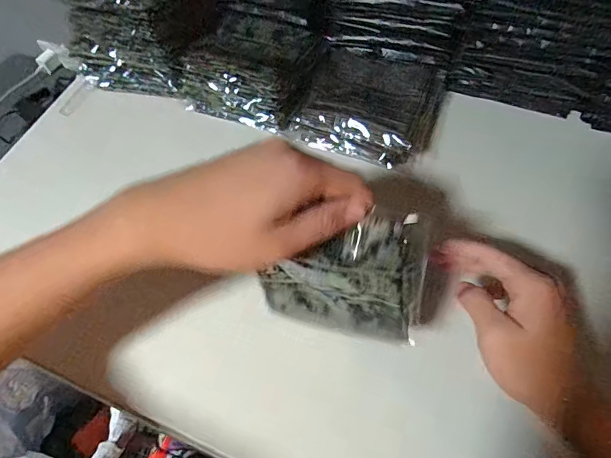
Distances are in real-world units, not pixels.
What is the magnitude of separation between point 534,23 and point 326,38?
22.3 cm

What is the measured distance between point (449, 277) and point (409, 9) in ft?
0.967

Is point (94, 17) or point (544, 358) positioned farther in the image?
point (94, 17)

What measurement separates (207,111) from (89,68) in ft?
0.502

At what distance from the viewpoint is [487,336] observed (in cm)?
30.0

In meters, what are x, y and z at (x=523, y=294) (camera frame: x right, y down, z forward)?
(0.156, 0.047, 0.301)

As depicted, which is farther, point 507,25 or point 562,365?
point 507,25

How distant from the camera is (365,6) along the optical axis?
1.550ft

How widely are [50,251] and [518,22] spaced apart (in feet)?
1.490

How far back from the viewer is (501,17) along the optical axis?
419 millimetres

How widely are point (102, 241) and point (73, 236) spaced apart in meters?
0.021

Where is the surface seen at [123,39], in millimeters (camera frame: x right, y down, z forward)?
(-202, -209, 463)

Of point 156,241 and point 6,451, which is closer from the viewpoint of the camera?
point 156,241

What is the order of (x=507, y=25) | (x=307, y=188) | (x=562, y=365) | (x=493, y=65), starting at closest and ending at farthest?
(x=307, y=188) → (x=562, y=365) → (x=507, y=25) → (x=493, y=65)

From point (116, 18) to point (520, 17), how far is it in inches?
16.52

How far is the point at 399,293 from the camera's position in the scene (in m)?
0.287

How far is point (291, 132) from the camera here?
1.603ft

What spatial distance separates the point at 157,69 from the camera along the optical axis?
0.481 meters

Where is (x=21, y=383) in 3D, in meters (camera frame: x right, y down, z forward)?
(-0.551, 0.300, 0.811)

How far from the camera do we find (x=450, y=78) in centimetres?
49.6

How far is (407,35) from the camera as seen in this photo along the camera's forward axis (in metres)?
0.486

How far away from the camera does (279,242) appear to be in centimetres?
24.4

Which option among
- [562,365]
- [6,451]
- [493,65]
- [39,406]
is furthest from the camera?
[39,406]
